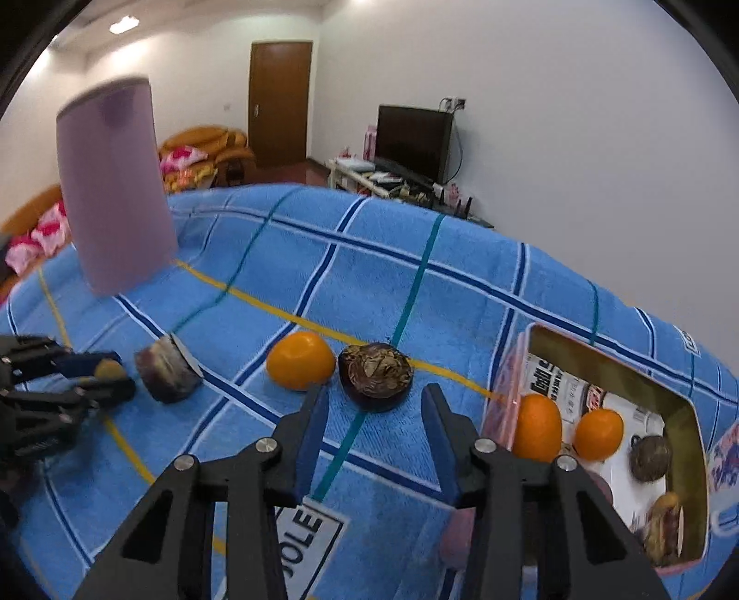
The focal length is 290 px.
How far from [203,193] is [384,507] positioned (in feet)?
1.37

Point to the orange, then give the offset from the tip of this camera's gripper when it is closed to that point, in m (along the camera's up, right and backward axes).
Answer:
(300, 360), offset (0.013, -0.043, -0.029)

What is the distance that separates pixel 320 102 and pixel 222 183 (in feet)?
5.73

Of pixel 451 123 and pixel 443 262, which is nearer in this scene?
pixel 443 262

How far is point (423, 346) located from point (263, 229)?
18.5cm

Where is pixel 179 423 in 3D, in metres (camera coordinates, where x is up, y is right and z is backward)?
(-0.064, -0.119, -0.136)

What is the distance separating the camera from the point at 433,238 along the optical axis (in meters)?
0.23

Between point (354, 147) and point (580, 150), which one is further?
point (354, 147)

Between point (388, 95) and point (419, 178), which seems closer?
point (419, 178)

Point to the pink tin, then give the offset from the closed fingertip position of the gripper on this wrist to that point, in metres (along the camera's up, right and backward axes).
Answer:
(605, 369), offset (-0.001, 0.172, -0.027)

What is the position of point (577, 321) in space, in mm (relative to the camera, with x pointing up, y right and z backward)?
(-2, 166, -188)

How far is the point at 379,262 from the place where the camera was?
0.23m

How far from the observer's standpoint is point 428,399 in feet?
0.36

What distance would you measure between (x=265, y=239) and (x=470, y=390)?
218 mm

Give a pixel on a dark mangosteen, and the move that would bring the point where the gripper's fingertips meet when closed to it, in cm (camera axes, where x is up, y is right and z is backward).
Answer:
(375,376), offset (0.4, 0.0, -2.7)

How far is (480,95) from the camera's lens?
3.614 feet

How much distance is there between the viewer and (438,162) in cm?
139.9

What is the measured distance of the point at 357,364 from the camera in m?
0.16

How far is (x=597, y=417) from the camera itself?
13.2 cm

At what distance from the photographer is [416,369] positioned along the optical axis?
0.621 feet
